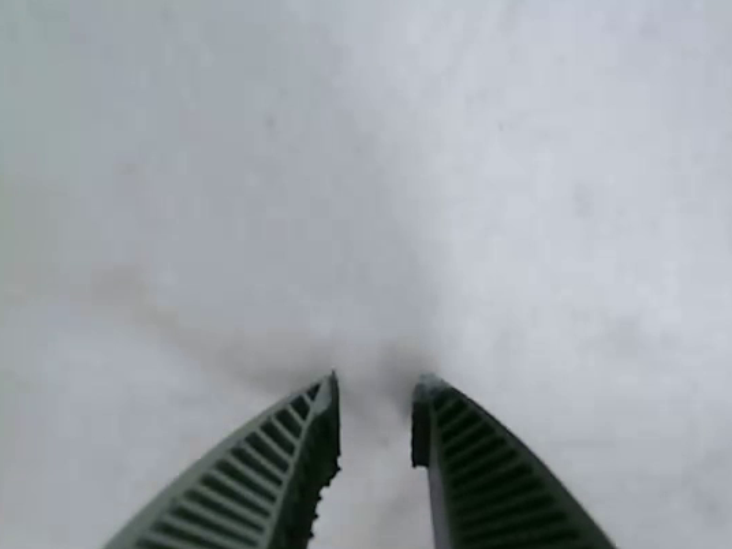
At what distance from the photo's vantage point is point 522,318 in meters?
0.124

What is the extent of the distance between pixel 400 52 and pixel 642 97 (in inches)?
1.74

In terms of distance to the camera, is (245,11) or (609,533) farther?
(609,533)

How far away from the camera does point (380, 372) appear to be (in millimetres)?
129

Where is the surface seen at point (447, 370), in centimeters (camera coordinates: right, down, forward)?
(1.7, 2.0, 12.9)

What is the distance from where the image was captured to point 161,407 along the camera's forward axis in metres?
0.131

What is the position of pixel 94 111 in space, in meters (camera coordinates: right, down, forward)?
(-0.049, -0.029, 0.113)

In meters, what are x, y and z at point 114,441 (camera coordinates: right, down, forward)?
(-0.054, 0.036, 0.134)

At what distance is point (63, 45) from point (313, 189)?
0.049 metres

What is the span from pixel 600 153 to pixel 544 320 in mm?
34

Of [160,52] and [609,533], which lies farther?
[609,533]

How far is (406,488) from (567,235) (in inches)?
2.61

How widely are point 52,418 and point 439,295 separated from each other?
0.281 ft

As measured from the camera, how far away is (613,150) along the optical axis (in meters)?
0.114

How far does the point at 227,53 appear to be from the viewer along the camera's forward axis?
0.109 meters

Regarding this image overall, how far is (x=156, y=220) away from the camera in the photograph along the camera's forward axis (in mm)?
119

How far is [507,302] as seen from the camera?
0.123 metres

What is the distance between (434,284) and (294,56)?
0.163 ft

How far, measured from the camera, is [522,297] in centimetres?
12.3

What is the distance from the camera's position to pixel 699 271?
12.1cm
